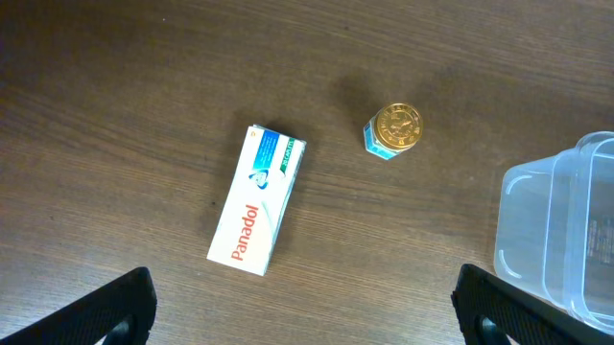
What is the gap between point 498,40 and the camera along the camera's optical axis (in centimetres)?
32.4

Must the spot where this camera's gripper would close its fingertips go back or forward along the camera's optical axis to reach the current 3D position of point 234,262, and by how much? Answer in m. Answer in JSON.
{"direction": "forward", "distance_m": 0.165}

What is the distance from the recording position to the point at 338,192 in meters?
0.298

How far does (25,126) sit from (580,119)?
1.807 feet

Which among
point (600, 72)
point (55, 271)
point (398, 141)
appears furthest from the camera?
point (600, 72)

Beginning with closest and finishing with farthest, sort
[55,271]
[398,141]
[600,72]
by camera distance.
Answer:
1. [398,141]
2. [55,271]
3. [600,72]

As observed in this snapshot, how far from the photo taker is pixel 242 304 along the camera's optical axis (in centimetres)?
28.3

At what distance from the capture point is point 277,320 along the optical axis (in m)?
0.282

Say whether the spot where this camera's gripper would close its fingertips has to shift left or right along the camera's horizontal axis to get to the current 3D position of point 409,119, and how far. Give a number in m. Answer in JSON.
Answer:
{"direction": "right", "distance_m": 0.084}

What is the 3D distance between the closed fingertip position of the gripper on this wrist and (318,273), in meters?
0.202

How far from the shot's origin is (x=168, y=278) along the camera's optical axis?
283 millimetres

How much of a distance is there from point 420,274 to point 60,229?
33.6 centimetres

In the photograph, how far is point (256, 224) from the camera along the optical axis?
0.861 ft

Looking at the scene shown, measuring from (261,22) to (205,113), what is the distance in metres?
0.110

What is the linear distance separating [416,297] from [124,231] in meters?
0.279

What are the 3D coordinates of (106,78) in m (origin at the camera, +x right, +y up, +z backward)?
(-0.198, 0.094, -0.303)

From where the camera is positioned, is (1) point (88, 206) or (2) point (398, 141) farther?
(1) point (88, 206)

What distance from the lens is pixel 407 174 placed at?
0.303 m

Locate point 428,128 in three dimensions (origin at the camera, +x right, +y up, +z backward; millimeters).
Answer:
(119, 44, -309)

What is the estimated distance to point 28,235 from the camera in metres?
0.282

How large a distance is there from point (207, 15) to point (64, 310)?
0.316 metres

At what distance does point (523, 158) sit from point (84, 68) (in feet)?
1.457

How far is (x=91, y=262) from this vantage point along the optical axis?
0.923 ft

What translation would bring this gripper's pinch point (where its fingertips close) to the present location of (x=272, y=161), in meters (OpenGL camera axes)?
(-0.029, 0.044, -0.174)

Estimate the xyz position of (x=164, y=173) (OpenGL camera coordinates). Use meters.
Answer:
(-0.136, 0.000, -0.293)

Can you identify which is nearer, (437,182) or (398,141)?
(398,141)
